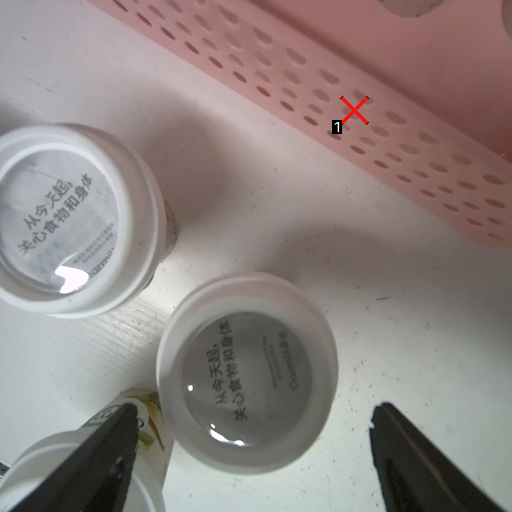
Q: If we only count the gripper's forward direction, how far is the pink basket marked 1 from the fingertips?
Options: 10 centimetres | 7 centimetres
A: 7 centimetres
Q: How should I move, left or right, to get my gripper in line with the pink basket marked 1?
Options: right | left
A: right
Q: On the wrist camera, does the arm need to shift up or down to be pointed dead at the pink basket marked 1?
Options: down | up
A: up
